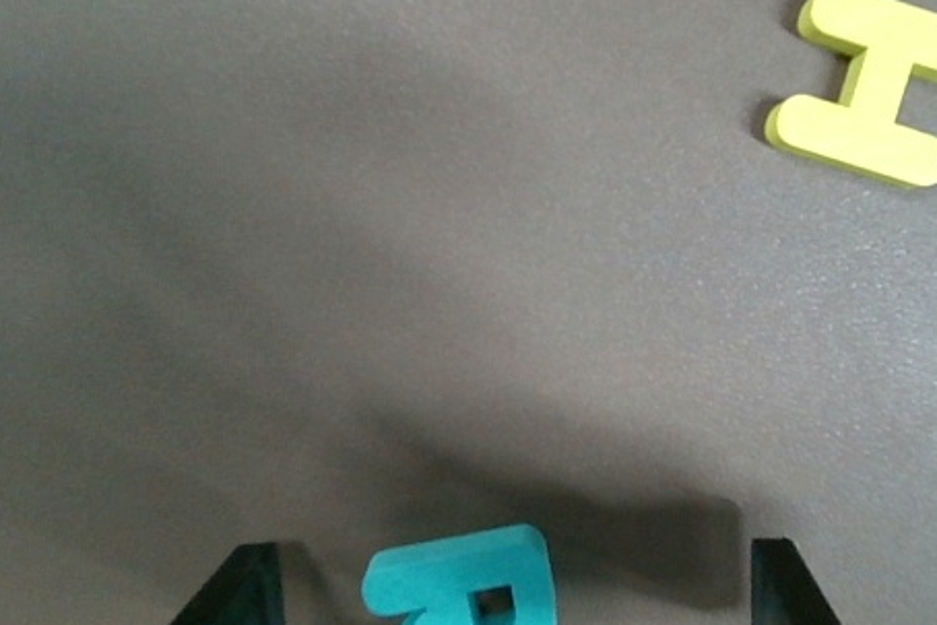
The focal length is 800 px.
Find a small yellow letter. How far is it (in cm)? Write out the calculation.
Pixel: (898, 40)
Opposite edges: (849, 167), (902, 2)
Size in pixels = √((902 − 849)² + (167 − 2)²) = 173 px
Physical size ≈ 3.0 cm
Depth = focal length × physical size / size in pixels = 800 × 3.0 / 173 = 13.9 cm
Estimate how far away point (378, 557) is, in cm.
14.8
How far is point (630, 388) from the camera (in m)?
0.150
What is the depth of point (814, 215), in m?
0.149
